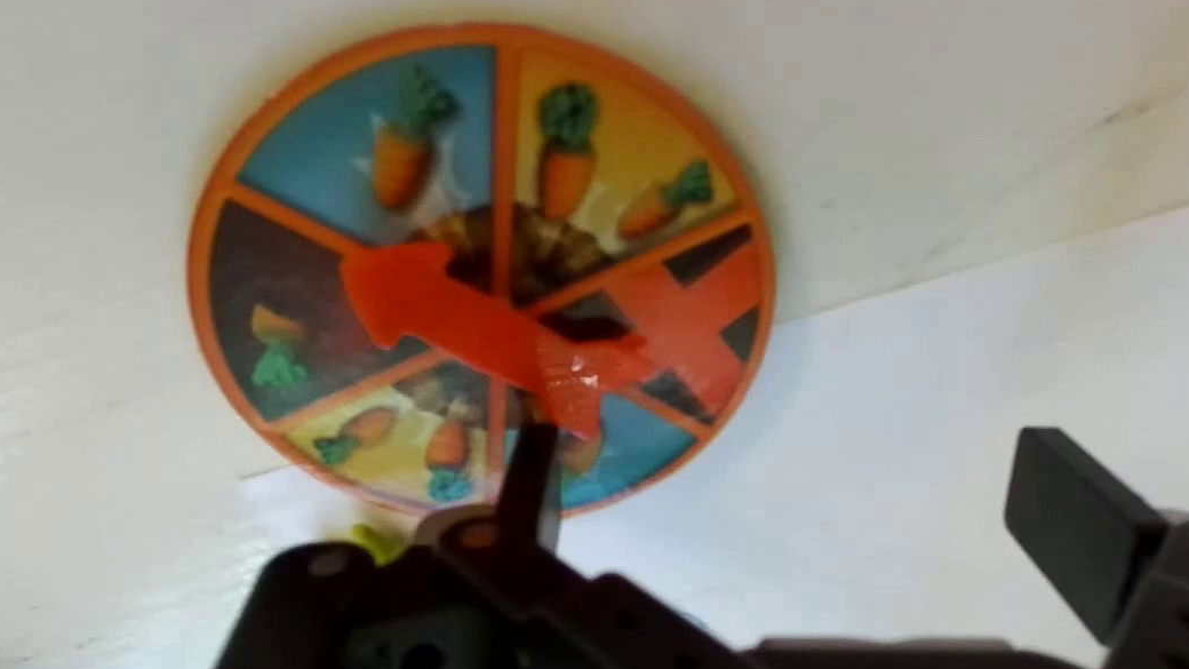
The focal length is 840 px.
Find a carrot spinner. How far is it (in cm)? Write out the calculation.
Position in the image: (422, 98)
Edge pixels: (380, 202), (434, 78)
Span in pixels = sqrt((434 - 380)^2 + (202 - 78)^2) = 135 px
Actual span ≈ 2.1 cm
Distance from the camera = focal length * actual span / span in pixels = 840 * 2.1 / 135 = 13.1 cm
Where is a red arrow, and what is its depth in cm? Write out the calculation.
Position in the image: (413, 302)
Edge pixels: (341, 263), (619, 388)
Span in pixels = sqrt((619 - 341)^2 + (388 - 263)^2) = 305 px
Actual span ≈ 5.2 cm
Distance from the camera = focal length * actual span / span in pixels = 840 * 5.2 / 305 = 14.3 cm
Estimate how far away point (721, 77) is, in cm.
12.8
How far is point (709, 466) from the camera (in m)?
0.175
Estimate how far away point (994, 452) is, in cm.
18.4
